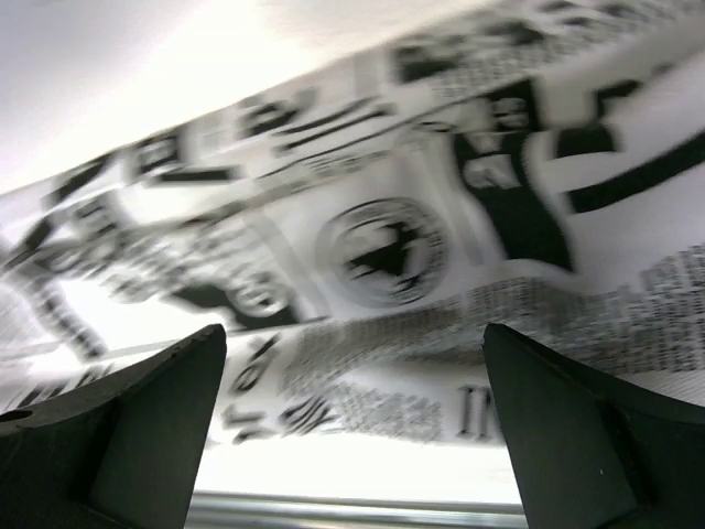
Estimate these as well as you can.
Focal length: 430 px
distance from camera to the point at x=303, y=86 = 15.8 centimetres
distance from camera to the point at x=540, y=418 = 10.3 centimetres
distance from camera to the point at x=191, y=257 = 20.4 centimetres
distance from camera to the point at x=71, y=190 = 21.6 centimetres
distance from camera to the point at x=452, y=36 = 13.5 centimetres
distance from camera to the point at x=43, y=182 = 22.2 centimetres
